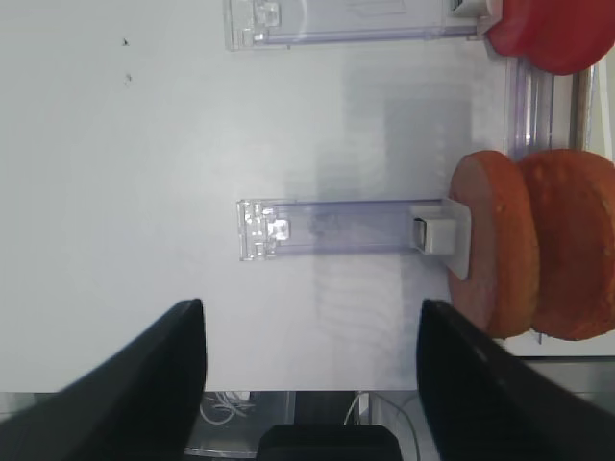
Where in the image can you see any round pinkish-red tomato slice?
(552, 34)
